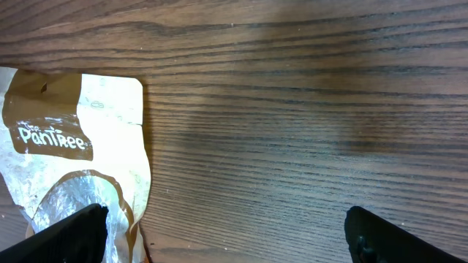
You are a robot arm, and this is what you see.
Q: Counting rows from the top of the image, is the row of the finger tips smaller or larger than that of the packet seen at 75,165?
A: Larger
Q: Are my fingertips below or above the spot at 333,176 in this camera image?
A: Below
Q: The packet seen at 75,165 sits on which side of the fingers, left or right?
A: Left
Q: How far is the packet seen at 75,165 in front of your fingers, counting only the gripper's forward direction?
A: 7.7 cm
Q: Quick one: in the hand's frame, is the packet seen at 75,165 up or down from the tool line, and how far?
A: Down: 2.6 cm
